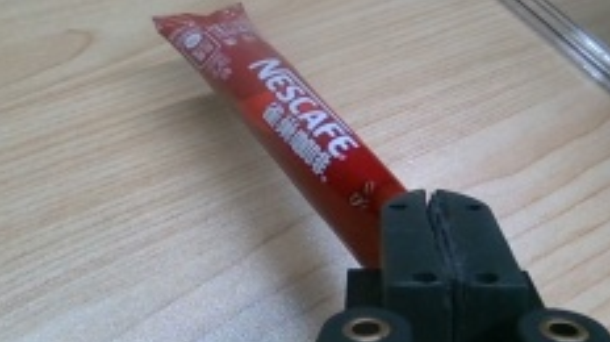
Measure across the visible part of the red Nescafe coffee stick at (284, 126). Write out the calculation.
Physical size: about 1.7 cm
Opposite edges: (264, 144), (318, 97)
Size in pixels = sqrt((318 - 264)^2 + (144 - 97)^2) = 72 px
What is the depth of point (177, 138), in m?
0.161
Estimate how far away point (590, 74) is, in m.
0.217
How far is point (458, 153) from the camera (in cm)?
17.9
